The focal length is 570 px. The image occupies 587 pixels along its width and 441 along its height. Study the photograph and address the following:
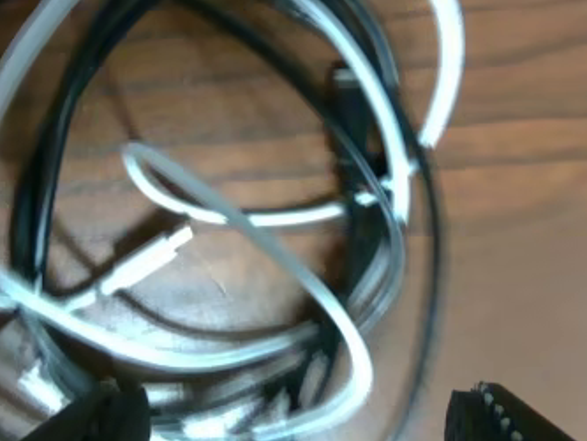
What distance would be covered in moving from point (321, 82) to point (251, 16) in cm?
2.7

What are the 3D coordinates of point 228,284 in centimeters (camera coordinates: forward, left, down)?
(17.1, 1.9, 1.9)

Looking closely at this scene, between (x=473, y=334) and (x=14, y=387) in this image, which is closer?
(x=14, y=387)

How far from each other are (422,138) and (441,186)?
0.69 inches

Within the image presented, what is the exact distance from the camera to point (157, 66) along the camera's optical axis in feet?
0.499

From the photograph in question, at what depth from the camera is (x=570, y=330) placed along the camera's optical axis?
0.217m

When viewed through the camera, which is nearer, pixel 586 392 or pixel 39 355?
pixel 39 355

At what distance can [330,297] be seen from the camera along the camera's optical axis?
182 millimetres

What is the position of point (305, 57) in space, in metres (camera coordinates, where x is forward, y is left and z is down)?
(0.164, -0.004, -0.047)

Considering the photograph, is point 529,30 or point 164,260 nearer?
point 164,260

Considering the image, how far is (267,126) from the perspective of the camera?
164 millimetres

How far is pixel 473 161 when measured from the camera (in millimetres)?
188

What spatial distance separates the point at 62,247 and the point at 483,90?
13.6cm

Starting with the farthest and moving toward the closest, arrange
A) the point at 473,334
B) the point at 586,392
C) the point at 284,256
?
the point at 586,392, the point at 473,334, the point at 284,256

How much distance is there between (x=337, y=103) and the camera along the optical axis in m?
0.169

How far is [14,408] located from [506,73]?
18.0cm

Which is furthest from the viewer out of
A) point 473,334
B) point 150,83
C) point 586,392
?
point 586,392

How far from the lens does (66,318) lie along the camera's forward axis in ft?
0.520

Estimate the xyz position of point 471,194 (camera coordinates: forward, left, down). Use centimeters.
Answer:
(19.0, -5.9, -0.9)

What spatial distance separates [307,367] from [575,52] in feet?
0.455

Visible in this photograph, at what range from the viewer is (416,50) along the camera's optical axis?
0.570 feet

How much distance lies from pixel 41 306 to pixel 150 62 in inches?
2.83

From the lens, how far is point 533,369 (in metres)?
0.215
